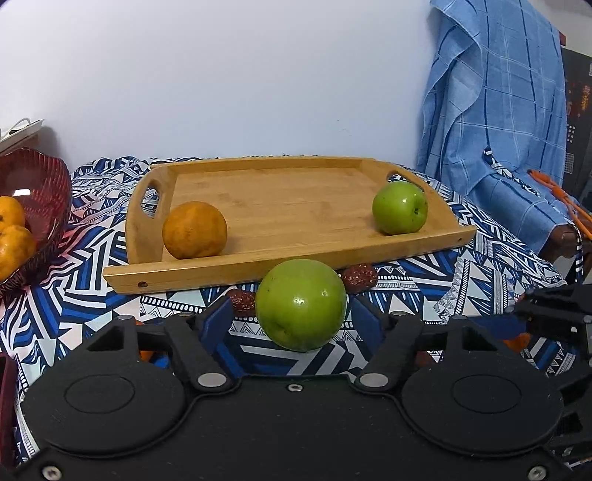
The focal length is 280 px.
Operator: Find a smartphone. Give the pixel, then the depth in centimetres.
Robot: I don't see the smartphone anywhere in the frame.
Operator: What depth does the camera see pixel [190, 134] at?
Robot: Approximately 52.7 cm
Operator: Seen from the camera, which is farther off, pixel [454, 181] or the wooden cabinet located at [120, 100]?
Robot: I don't see the wooden cabinet anywhere in the frame.
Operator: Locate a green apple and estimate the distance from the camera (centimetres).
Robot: [400, 207], 24.6 cm
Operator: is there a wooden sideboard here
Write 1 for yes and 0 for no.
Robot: 0
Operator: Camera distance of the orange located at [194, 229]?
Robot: Approximately 18.4 cm
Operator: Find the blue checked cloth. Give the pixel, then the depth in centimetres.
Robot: [499, 110], 53.8 cm
